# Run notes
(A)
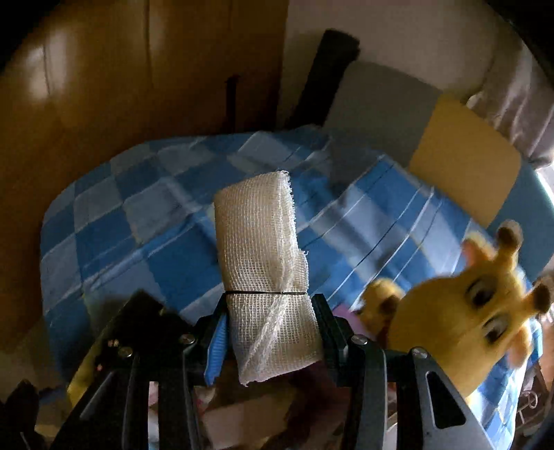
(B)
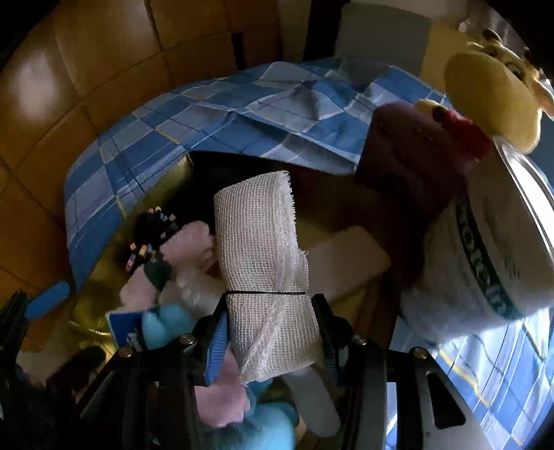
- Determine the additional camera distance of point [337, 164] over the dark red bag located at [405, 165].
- Around 111mm.
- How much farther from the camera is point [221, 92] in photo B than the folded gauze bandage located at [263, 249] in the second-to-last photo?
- 380mm.
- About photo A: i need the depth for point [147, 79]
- Around 527mm.
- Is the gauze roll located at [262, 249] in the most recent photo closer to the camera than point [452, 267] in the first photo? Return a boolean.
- True
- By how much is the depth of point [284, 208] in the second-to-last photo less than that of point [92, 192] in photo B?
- 218mm.
